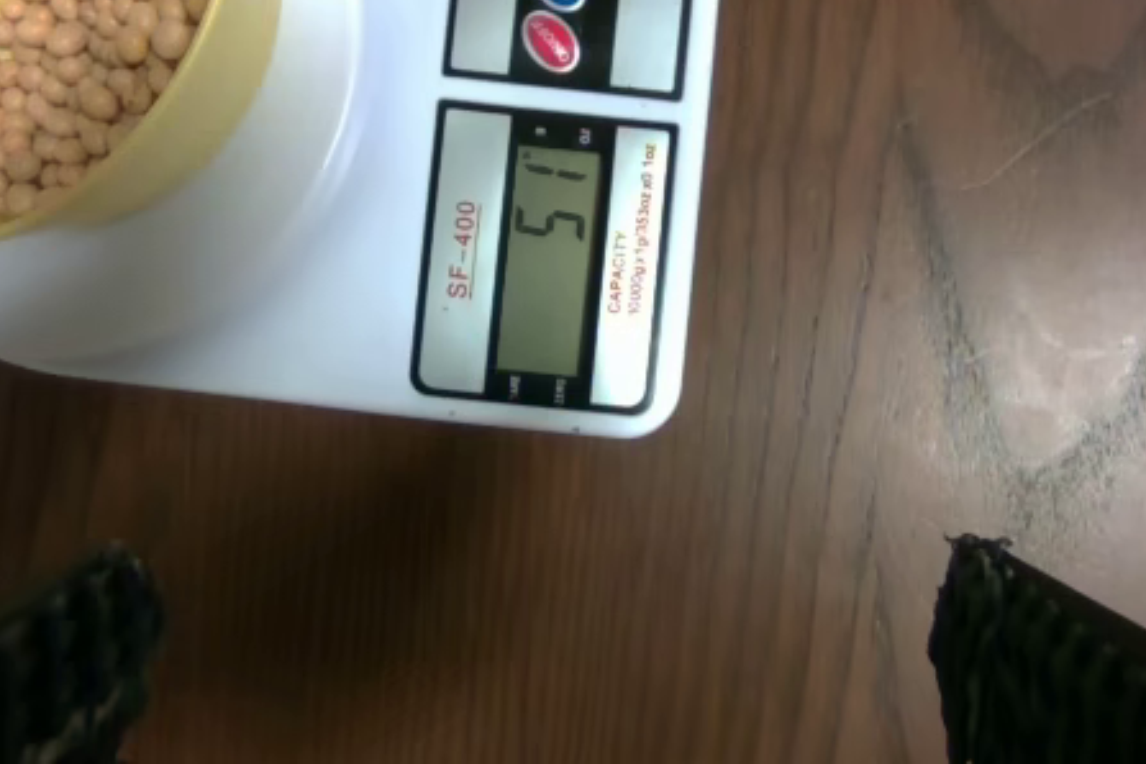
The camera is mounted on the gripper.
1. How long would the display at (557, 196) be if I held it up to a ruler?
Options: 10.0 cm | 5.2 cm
5.2 cm
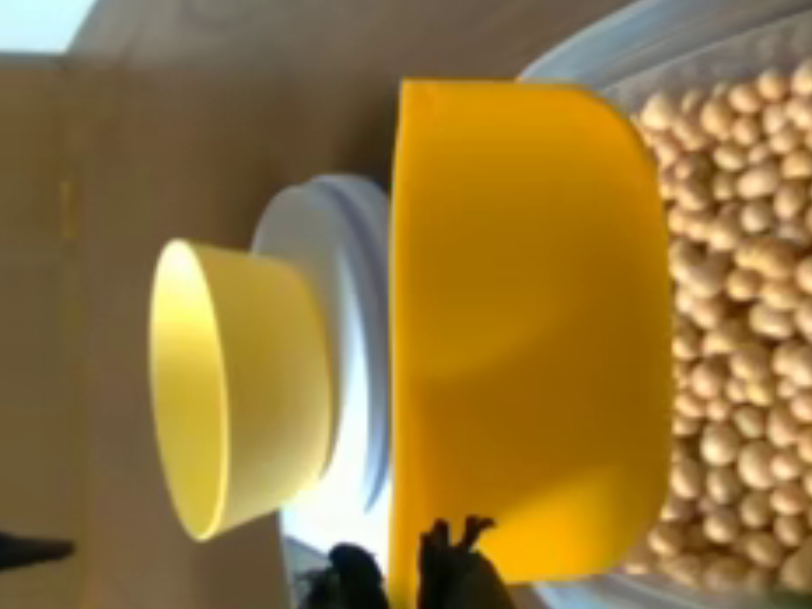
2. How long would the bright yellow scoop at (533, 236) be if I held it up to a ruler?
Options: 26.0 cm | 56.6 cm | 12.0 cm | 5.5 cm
5.5 cm
